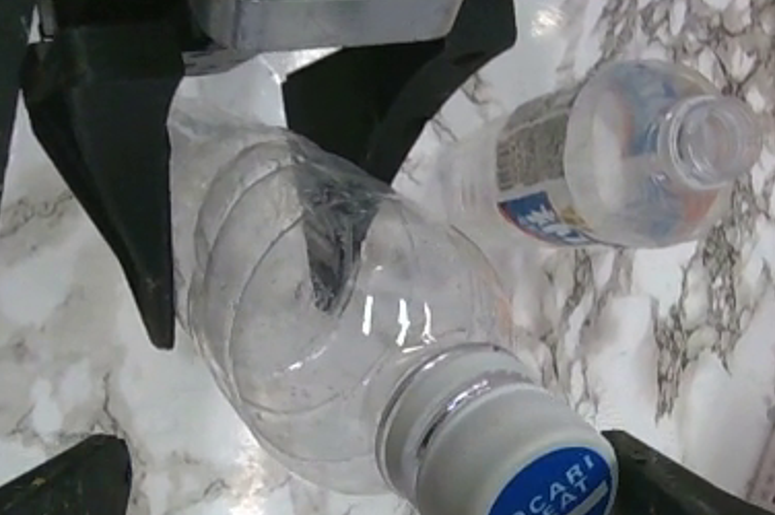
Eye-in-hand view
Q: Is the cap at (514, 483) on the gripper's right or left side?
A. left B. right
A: B
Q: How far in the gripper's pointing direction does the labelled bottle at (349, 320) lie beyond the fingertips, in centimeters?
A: 1.7 cm
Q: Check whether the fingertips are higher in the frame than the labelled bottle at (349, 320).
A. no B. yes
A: A
